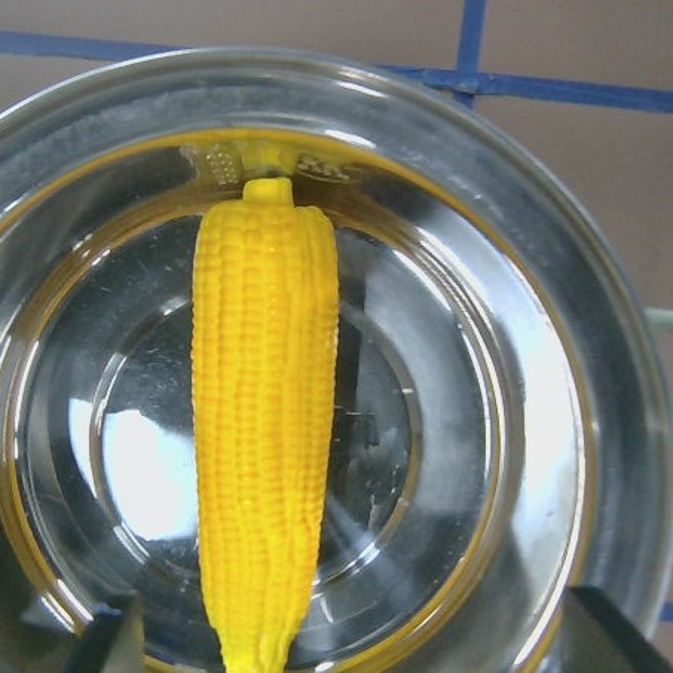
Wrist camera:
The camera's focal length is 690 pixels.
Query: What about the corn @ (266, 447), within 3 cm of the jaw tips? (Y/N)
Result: N
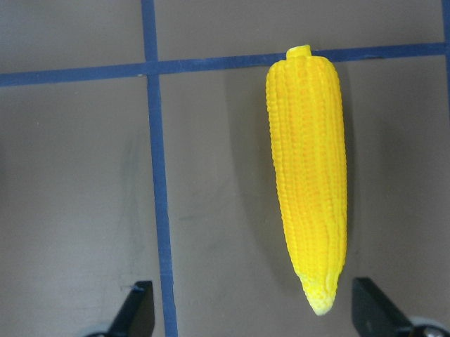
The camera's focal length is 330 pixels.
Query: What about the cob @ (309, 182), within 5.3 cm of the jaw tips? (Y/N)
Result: N
